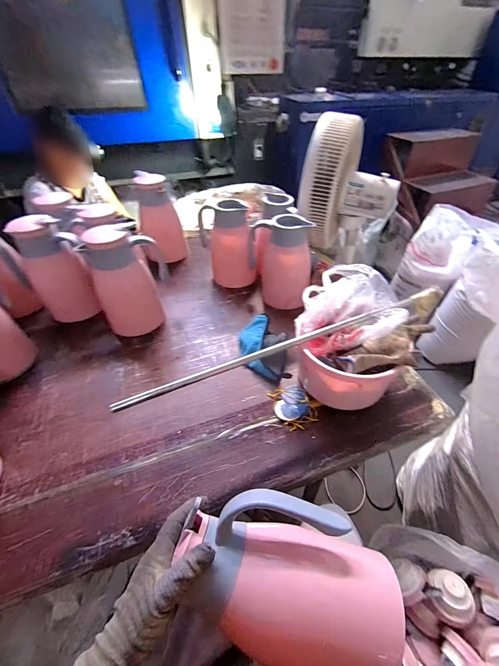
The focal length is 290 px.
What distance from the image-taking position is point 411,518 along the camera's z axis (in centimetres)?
80.8

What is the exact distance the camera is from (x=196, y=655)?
37.4cm

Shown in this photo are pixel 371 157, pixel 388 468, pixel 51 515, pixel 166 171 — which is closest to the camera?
pixel 51 515

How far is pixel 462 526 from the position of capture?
575 mm

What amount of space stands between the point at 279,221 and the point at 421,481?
2.740 ft

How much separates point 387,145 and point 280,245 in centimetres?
197.2

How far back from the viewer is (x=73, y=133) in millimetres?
1404

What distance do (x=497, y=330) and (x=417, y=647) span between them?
617mm

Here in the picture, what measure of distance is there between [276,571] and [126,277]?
0.675 meters

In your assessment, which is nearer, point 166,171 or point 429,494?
point 429,494

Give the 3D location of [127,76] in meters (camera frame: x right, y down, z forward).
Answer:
(-0.617, -1.309, 1.653)

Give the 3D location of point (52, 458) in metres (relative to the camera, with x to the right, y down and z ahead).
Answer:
(-0.360, 0.235, 0.553)

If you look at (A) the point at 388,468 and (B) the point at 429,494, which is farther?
(A) the point at 388,468

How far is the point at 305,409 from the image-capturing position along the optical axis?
1.918ft

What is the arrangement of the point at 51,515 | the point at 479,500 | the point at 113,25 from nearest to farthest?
the point at 51,515
the point at 479,500
the point at 113,25

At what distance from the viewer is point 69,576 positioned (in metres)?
0.429

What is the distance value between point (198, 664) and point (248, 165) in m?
2.480

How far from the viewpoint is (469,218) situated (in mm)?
1600

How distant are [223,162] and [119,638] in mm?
2423

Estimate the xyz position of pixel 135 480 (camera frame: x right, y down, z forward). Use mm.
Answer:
(-197, 263, 512)

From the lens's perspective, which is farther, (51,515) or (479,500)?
(479,500)

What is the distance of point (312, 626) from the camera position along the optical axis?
0.300 meters

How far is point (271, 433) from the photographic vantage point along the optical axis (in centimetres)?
55.9
